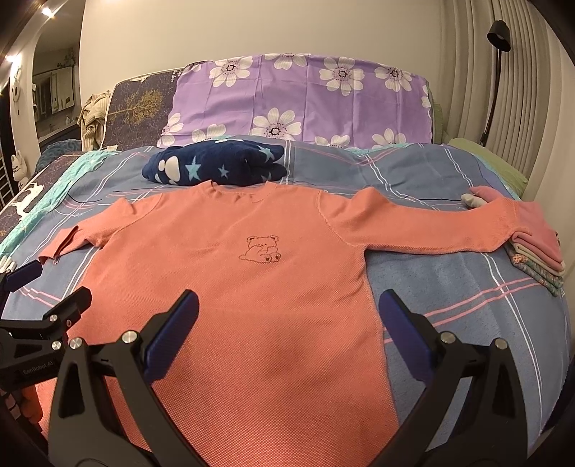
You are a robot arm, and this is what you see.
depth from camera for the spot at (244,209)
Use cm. 35.2cm
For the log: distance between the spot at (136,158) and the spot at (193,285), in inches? 28.6in
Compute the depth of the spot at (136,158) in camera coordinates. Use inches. 26.1in
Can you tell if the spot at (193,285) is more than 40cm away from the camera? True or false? false
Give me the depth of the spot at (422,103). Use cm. 94.2cm
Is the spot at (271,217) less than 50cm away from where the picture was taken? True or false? true
